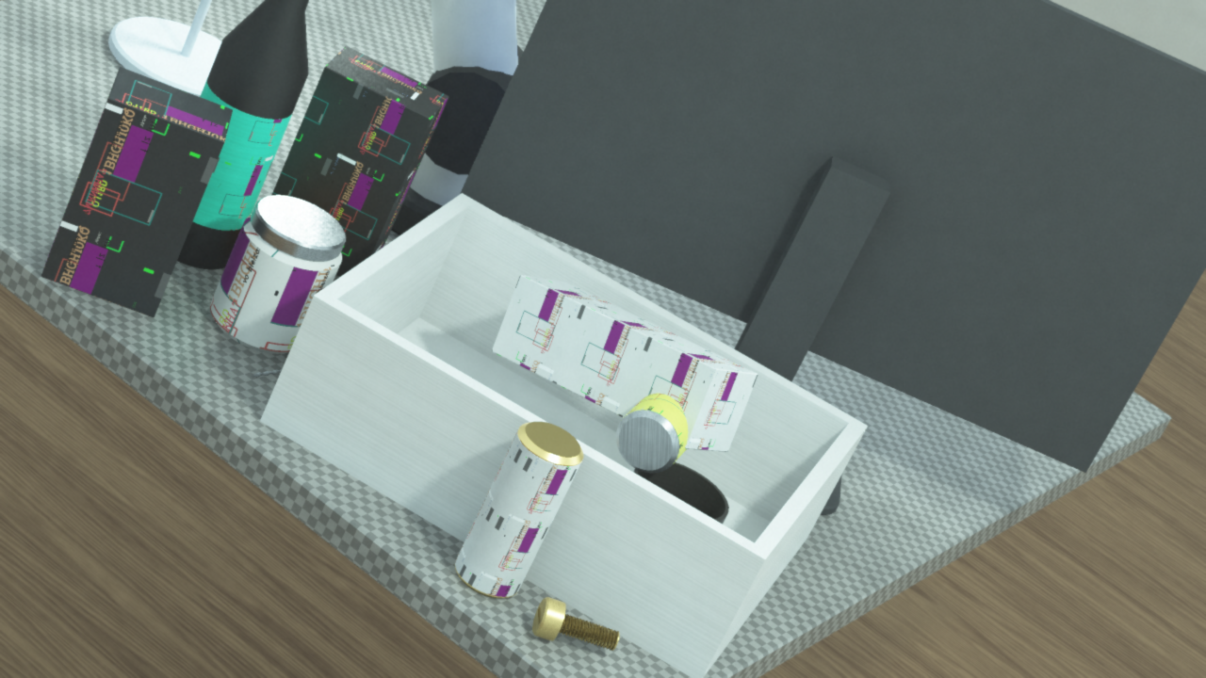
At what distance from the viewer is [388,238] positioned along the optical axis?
2.660 meters

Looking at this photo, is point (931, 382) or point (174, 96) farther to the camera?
point (931, 382)

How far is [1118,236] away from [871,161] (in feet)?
0.721

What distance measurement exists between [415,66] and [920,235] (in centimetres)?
71.9

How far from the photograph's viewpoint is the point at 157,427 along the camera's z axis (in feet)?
11.573

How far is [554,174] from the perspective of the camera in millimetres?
2523

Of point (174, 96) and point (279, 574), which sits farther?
point (279, 574)

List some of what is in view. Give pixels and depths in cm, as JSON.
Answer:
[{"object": "box", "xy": [138, 192], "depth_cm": 231.1}, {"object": "can", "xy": [518, 509], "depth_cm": 217.4}]

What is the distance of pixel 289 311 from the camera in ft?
7.768

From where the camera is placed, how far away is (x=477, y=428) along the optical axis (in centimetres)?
223.2

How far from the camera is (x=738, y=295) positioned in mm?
2552

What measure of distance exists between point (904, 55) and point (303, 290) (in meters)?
0.537

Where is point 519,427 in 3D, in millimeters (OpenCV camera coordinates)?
(-63, 67, 2219)

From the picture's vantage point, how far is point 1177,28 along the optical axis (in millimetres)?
5512

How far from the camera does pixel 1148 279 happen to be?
2505 millimetres

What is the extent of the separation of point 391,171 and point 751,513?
42.4 centimetres

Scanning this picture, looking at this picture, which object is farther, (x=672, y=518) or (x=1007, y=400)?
(x=1007, y=400)

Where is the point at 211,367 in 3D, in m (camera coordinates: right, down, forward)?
(-0.312, 0.023, 2.335)
